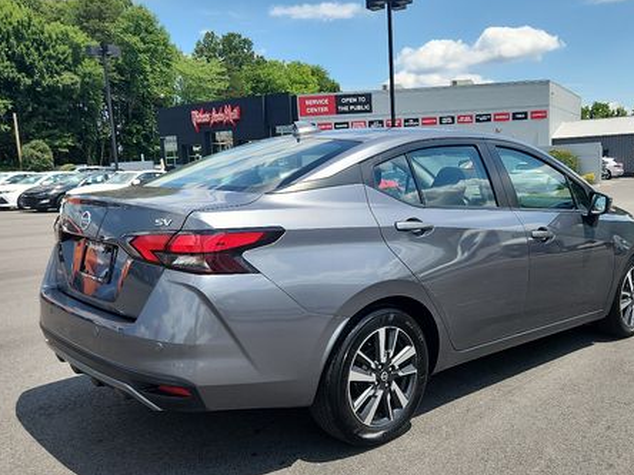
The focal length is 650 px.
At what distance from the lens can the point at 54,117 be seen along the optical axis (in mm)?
60215

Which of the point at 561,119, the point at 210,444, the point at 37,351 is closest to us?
the point at 210,444

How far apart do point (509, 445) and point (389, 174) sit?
5.37ft

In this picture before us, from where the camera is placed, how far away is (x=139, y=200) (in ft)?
11.3

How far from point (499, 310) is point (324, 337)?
1.39 meters

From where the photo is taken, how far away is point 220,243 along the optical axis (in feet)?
9.86

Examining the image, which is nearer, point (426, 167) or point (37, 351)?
point (426, 167)

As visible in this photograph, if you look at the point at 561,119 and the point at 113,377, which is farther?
the point at 561,119

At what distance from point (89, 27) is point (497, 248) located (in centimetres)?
8552

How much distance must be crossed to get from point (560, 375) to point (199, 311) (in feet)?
9.23

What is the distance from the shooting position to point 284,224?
3.15 metres

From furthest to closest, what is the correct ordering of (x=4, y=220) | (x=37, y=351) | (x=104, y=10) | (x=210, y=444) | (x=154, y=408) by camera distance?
1. (x=104, y=10)
2. (x=4, y=220)
3. (x=37, y=351)
4. (x=210, y=444)
5. (x=154, y=408)

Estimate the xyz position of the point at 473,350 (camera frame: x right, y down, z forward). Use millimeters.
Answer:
(972, 701, 3963)

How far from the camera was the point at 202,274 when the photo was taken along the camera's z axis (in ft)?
9.82

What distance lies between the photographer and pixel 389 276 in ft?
11.1

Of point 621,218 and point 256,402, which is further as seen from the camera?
point 621,218

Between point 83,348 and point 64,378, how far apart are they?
1.62 meters

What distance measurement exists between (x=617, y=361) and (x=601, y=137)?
4769cm

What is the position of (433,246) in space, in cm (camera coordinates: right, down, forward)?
(66, 5, 364)

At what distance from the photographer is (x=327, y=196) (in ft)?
11.1

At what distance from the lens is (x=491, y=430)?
11.9 ft

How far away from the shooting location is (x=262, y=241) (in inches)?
121

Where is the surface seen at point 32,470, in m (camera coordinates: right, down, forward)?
(-1.44, 1.19, 3.37)
